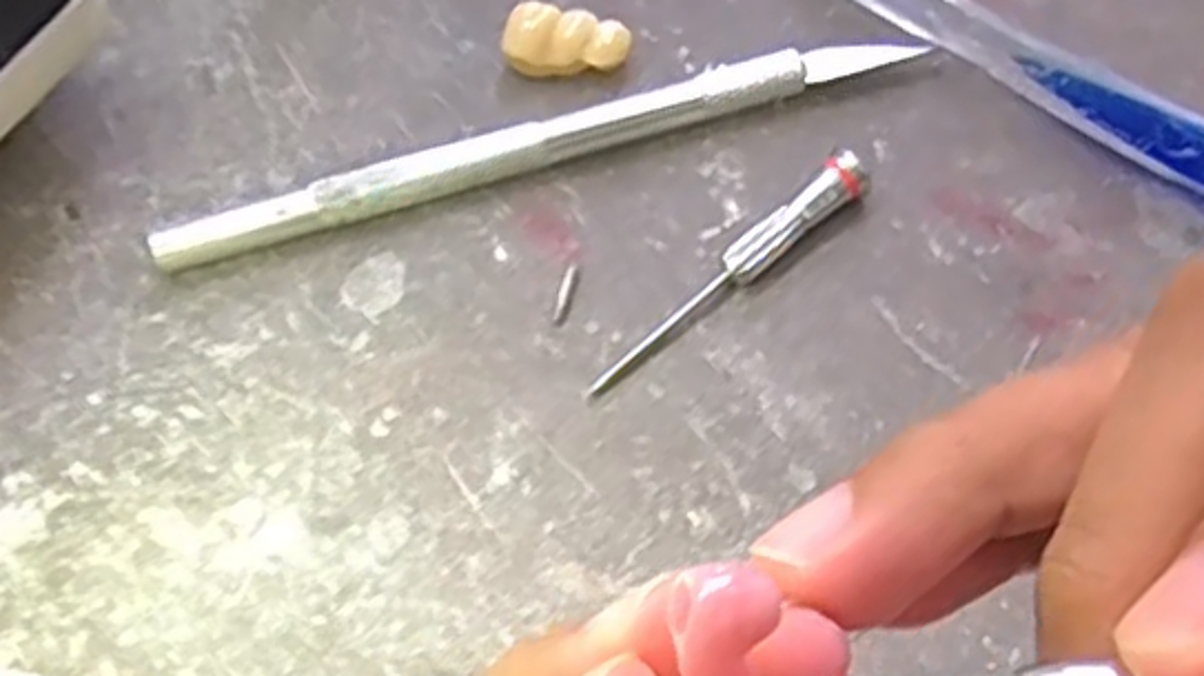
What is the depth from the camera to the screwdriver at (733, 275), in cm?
20.9
